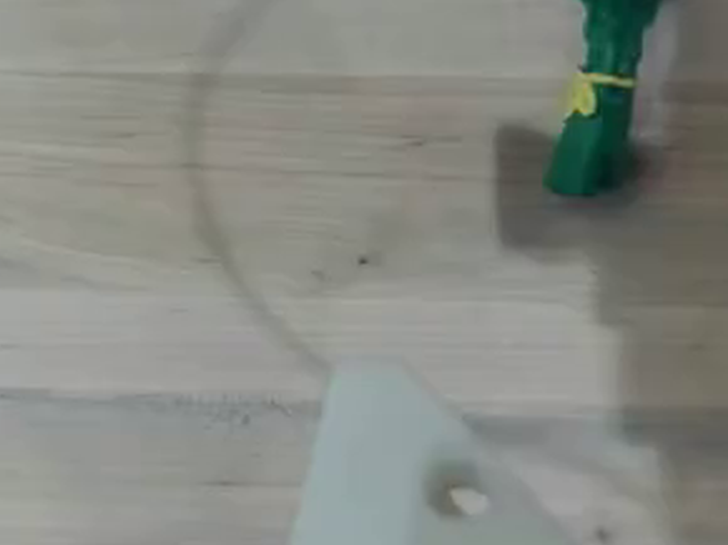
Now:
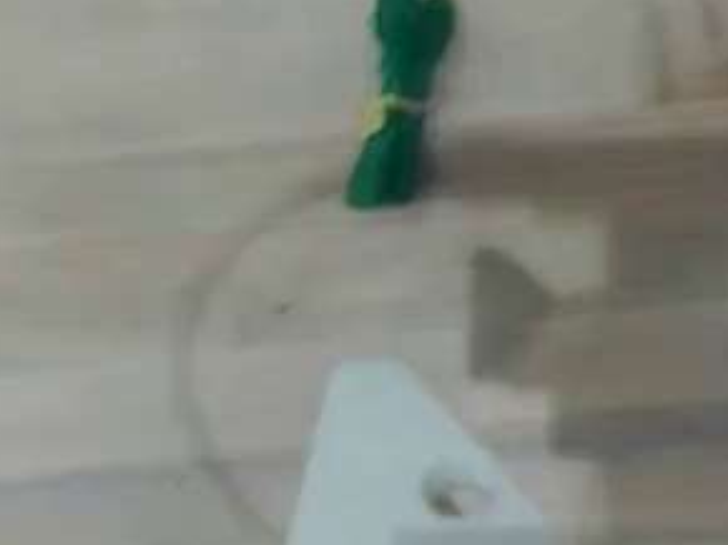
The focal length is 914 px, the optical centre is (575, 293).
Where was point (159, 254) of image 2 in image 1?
[240, 182]
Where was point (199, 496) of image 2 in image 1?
[270, 438]
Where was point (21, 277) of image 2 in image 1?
[93, 187]
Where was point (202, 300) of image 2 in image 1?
[283, 237]
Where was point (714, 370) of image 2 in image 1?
out of view
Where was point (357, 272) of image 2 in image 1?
[452, 229]
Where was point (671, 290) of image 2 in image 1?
out of view
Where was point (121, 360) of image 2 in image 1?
[196, 290]
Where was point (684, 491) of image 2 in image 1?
out of view
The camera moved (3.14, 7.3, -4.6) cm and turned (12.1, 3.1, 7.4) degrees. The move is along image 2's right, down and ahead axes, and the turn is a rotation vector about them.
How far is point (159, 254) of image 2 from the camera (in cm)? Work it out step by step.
In image 1: (240, 182)
Lens distortion: small
With the camera's turn undone = (240, 182) rotated by (-12.1, -3.1, -7.4) degrees = (183, 423)
Shift in y = 423 - 254 = 169 px
Pixels from centre = 423 - 293 = 130 px
Depth = (focal length * move down - pixels from centre * move ahead) / shift = (914 * 7.3 - 130 * (-4.6)) / 169 = (6672.2 - (-598)) / 169 = 7270.2 / 169 = 43.0 cm
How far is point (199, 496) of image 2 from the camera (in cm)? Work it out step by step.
In image 1: (270, 438)
Lens distortion: small
With the camera's turn undone = (270, 438) rotated by (-12.1, -3.1, -7.4) degrees = (229, 697)
Shift in y = 697 - 496 = 201 px
Pixels from centre = 697 - 293 = 404 px
Depth = (focal length * move down - pixels from centre * move ahead) / shift = (914 * 7.3 - 404 * (-4.6)) / 201 = (6672.2 - (-1858.4)) / 201 = 8530.6 / 201 = 42.4 cm
